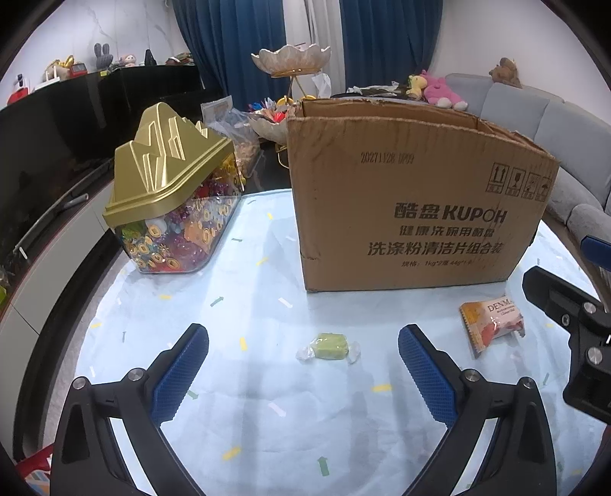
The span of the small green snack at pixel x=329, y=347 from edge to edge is 3 cm.
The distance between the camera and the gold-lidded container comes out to 20 cm.
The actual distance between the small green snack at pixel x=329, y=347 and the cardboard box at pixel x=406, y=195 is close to 12 cm.
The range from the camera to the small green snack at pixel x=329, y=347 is 17 cm.
